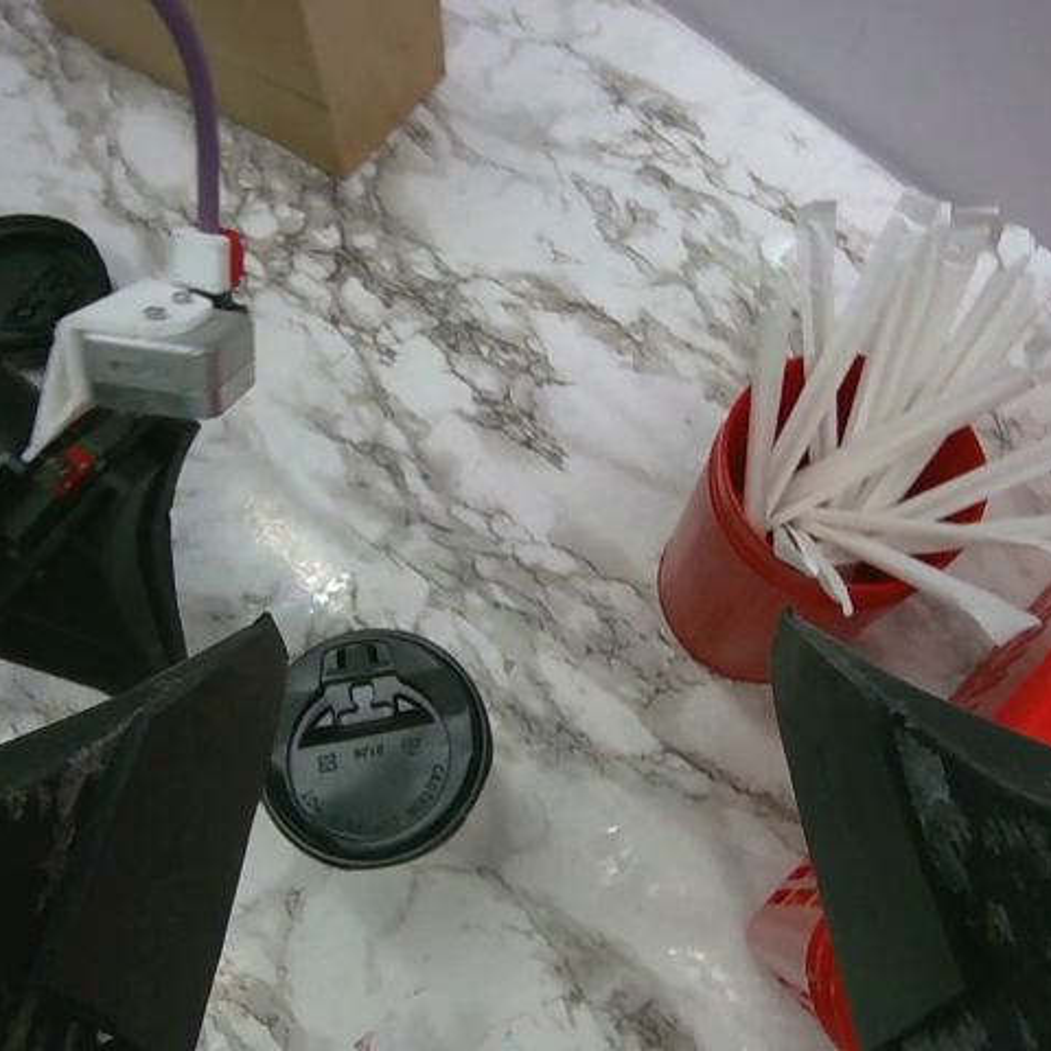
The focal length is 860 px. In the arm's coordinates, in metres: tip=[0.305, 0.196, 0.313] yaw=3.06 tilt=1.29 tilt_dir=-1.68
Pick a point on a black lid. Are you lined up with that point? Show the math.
Black lid: pixel (382, 754)
Going straight down, the gripper lands at: (511, 818)
Error right in the picture ≈ -0.049 m
Error up in the picture ≈ 0.012 m
Picture right, in the arm's axes = (cos(yaw), sin(yaw)) = (cos(3.06), sin(3.06)) = (-0.997, 0.082)
Picture up, in the arm's axes = (-sin(yaw), cos(yaw)) = (-0.082, -0.997)
Move = error right × picture right + error up × picture up = -0.049 × (-0.997, 0.082) + 0.012 × (-0.082, -0.997) = (0.048, -0.016) m
Target = tip + move = (0.305, 0.196) + (0.048, -0.016) = (0.353, 0.180) m
Length of the move = √(0.048² + (-0.016)²) = 0.051 m
Lined up (within 0.02 m)? 0.051 ≥ 0.02, so no
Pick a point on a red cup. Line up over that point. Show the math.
Red cup: pixel (725, 590)
Going straight down, the gripper lands at: (511, 818)
Error right in the picture ≈ 0.090 m
Error up in the picture ≈ 0.084 m
Picture right, in the arm's axes = (cos(yaw), sin(yaw)) = (cos(3.06), sin(3.06)) = (-0.997, 0.082)
Picture up, in the arm's axes = (-sin(yaw), cos(yaw)) = (-0.082, -0.997)
Move = error right × picture right + error up × picture up = 0.090 × (-0.997, 0.082) + 0.084 × (-0.082, -0.997) = (-0.097, -0.076) m
Target = tip + move = (0.305, 0.196) + (-0.097, -0.076) = (0.208, 0.120) m
Length of the move = √((-0.097)² + (-0.076)²) = 0.123 m
Lined up to begin with (within 0.02 m)? 0.123 ≥ 0.02, so no
